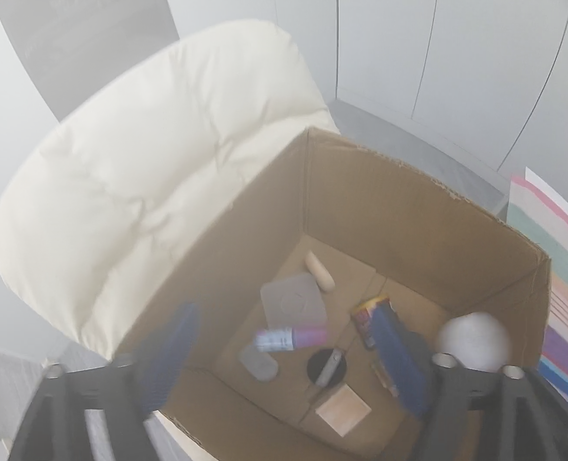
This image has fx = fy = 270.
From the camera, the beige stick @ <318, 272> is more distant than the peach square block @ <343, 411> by 0.081 meters.
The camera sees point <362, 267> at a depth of 0.385 meters.
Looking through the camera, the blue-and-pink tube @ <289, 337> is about 0.322 meters away.
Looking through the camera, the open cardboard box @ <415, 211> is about 0.250 meters away.
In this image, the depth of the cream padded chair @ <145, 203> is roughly 0.301 meters.
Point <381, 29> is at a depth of 0.802 meters.
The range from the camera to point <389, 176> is 0.237 meters.
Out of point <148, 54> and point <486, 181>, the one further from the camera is point <486, 181>.
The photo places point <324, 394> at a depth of 0.299 meters.
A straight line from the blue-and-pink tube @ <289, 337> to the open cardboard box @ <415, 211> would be 0.214 meters long.
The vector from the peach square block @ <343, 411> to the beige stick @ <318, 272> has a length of 0.177 meters.
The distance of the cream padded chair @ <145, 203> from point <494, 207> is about 1.217 meters.
